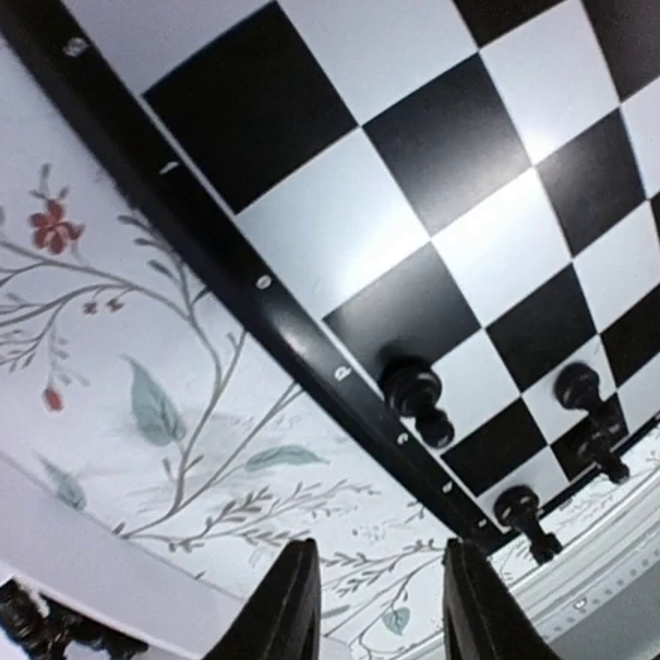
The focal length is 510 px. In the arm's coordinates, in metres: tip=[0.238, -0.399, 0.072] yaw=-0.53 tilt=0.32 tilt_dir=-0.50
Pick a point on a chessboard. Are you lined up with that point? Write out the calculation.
Chessboard: at (509, 167)
Spot straight below the gripper: (326, 426)
Offset right in the image ≈ 0.047 m
Offset up in the image ≈ 0.067 m
Image right, in the arm's axes = (cos(yaw), sin(yaw)) = (cos(-0.53), sin(-0.53)) = (0.863, -0.506)
Image up, in the arm's axes = (-sin(yaw), cos(yaw)) = (0.506, 0.863)
Move = offset right × image right + offset up × image up = 0.047 × (0.863, -0.506) + 0.067 × (0.506, 0.863) = (0.074, 0.034) m
Goal = tip + move = (0.238, -0.399) + (0.074, 0.034) = (0.312, -0.365) m
Distance to move = √(0.074² + 0.034²) = 0.081 m
Lined up (within 0.02 m)? 0.081 ≥ 0.02, so no
